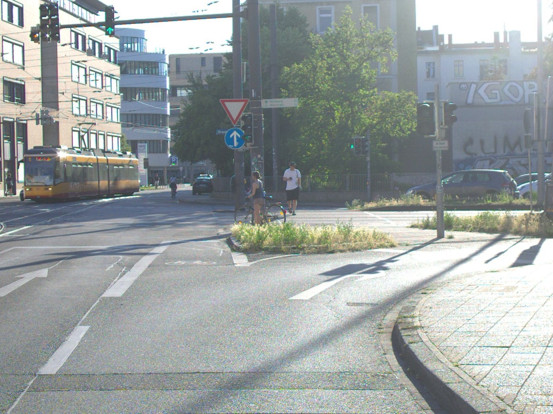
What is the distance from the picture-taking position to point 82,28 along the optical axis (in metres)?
34.2

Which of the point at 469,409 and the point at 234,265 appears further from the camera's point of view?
the point at 234,265

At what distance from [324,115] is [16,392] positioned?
5260 centimetres

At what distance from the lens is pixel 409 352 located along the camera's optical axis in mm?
10542

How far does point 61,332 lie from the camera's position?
1156cm

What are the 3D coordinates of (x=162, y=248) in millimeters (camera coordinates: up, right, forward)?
(-871, -2397, 24989)

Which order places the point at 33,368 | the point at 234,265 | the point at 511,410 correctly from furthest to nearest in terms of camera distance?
the point at 234,265, the point at 33,368, the point at 511,410

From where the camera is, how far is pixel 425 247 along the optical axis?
79.7 ft

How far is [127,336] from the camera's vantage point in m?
11.4

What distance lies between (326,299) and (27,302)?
367 cm

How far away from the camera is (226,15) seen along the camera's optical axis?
109ft

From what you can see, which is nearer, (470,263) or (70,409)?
(70,409)

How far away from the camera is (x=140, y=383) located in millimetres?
8778

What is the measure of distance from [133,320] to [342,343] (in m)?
2.63

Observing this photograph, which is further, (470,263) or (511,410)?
(470,263)

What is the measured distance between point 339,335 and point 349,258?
396 inches

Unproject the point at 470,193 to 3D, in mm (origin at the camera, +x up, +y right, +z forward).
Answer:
(509, 7155, 43602)

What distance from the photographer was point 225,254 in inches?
889

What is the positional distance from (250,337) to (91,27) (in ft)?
80.3

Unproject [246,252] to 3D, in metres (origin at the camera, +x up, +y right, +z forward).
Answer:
(-0.88, -0.60, 23.24)

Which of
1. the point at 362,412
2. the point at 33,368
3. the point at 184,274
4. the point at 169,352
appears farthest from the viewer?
the point at 184,274

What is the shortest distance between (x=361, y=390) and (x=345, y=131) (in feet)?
172

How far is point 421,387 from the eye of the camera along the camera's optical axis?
883cm
